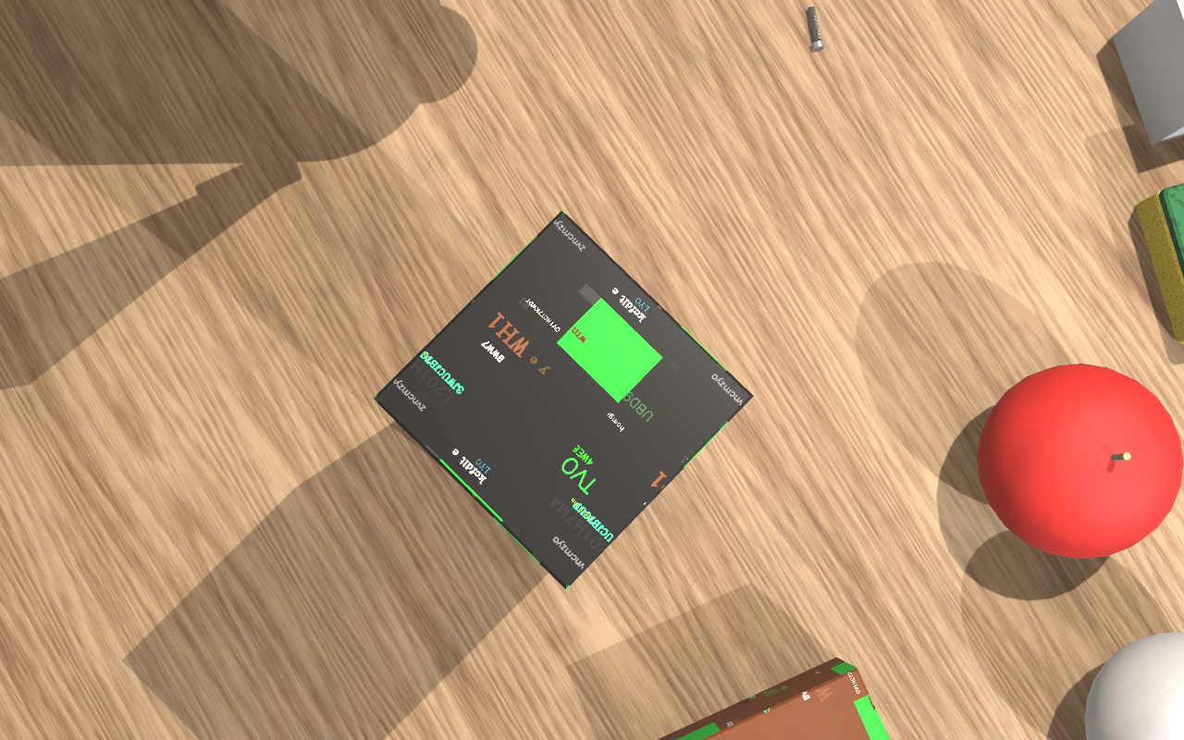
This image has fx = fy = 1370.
estimated depth of the box at <563, 399> ... 0.34 m
dist the box at <563, 399> to the bolt at <815, 30> ... 0.26 m
depth reading for the bolt at <815, 30> ... 0.54 m
depth at point <1134, 524> ... 0.47 m
point <313, 301> / point <1158, 38> distance ... 0.33 m
point <712, 497> distance to camera ... 0.52 m
